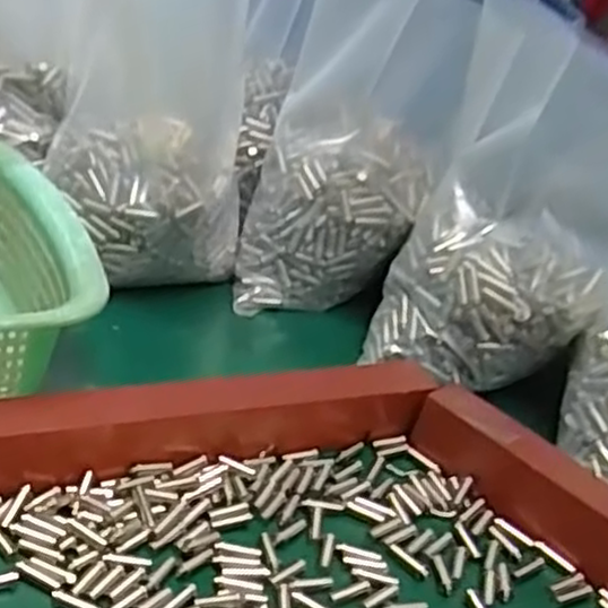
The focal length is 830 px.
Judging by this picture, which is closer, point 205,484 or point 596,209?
point 205,484

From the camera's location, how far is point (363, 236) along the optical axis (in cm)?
53.9

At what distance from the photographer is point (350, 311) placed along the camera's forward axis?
1.908 feet

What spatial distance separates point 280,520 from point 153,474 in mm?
64

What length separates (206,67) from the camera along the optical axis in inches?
20.62

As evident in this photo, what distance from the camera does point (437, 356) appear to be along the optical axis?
505 mm

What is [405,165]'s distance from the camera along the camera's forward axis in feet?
1.844

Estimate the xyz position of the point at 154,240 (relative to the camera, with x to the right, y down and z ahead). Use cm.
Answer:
(-9.1, -3.9, 50.8)

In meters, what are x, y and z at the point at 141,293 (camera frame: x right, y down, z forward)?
(-0.105, -0.007, 0.534)

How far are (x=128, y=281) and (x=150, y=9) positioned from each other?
16.0cm

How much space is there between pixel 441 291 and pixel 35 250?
23.2 centimetres

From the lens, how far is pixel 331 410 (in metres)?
0.454

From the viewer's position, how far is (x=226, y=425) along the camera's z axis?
1.387 ft

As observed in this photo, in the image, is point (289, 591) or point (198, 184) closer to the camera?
point (289, 591)

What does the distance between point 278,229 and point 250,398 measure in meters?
0.175

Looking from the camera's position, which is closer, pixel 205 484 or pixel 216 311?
pixel 205 484

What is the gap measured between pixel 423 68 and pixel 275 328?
0.180 metres

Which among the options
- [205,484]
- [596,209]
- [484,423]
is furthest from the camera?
[596,209]

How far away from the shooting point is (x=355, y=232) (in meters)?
0.537

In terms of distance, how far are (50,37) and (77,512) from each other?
0.313 m

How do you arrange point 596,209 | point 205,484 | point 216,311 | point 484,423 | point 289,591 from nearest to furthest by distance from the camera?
1. point 289,591
2. point 205,484
3. point 484,423
4. point 596,209
5. point 216,311

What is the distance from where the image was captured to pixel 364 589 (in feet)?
1.183

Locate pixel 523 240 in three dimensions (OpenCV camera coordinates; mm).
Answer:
(124, -35, 508)
